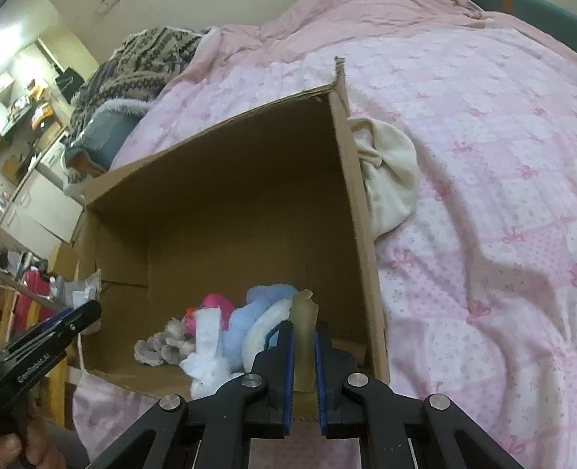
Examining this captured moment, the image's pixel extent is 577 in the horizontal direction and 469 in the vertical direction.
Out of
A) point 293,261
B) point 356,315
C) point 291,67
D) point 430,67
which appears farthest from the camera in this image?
point 291,67

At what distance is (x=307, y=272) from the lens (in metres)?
0.226

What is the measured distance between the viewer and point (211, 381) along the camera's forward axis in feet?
0.426

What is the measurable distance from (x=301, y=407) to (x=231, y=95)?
26.99 inches

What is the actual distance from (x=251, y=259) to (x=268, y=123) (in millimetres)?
131

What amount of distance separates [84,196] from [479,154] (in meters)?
0.461

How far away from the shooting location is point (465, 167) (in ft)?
0.779

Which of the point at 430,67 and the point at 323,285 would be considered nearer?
the point at 323,285

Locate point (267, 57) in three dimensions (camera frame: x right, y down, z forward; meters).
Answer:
(-0.082, -0.636, 0.788)

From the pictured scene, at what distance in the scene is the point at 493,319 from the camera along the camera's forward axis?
0.528 feet

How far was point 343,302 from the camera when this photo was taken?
8.15 inches

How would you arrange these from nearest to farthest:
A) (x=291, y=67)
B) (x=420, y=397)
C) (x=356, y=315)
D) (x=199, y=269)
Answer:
1. (x=420, y=397)
2. (x=356, y=315)
3. (x=199, y=269)
4. (x=291, y=67)

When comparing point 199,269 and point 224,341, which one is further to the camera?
point 199,269

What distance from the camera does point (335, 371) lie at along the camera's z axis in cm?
8.1

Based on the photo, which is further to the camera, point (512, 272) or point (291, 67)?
point (291, 67)

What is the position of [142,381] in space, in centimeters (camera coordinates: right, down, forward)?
(-13.1, 12.3, 17.9)

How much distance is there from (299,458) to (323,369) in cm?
14.7

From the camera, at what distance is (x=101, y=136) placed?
1.592 ft

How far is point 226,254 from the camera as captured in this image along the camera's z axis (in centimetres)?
26.4

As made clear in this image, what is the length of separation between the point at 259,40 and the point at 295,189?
1222mm

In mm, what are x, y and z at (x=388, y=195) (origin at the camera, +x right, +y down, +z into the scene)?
(97, -40, 245)

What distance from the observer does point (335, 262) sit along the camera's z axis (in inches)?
8.61

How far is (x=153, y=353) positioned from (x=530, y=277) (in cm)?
38.5
